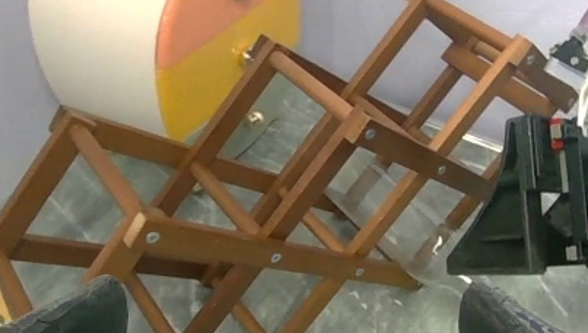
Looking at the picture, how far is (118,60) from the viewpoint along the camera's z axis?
573 mm

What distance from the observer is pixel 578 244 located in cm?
38.4

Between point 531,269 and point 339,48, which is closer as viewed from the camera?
point 531,269

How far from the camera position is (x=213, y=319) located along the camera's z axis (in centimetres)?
43.7

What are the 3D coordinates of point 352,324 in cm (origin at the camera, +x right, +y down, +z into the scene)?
(5.3, 14.3, 56.0)

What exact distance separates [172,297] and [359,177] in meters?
0.21

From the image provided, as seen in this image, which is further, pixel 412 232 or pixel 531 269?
pixel 412 232

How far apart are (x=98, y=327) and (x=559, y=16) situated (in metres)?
0.66

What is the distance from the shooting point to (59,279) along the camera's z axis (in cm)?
60.5

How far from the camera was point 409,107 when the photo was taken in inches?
33.48

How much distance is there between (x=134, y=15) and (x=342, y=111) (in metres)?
0.23

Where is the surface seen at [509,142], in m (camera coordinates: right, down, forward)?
(0.138, -0.015, 0.400)

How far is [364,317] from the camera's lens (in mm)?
565

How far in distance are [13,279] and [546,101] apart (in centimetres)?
44.0

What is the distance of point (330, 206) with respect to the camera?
2.110 ft

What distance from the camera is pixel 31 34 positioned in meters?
0.66

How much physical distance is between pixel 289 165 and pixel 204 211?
5.84 inches

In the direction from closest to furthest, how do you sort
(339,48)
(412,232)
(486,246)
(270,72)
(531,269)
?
(531,269), (486,246), (270,72), (412,232), (339,48)

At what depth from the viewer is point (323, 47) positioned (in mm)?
874

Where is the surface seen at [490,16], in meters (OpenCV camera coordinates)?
(0.222, -0.167, 0.712)

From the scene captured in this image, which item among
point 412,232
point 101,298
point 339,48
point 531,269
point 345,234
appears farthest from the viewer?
point 339,48

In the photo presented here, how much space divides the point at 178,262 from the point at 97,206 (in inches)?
6.67

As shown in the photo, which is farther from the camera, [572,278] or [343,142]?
[572,278]
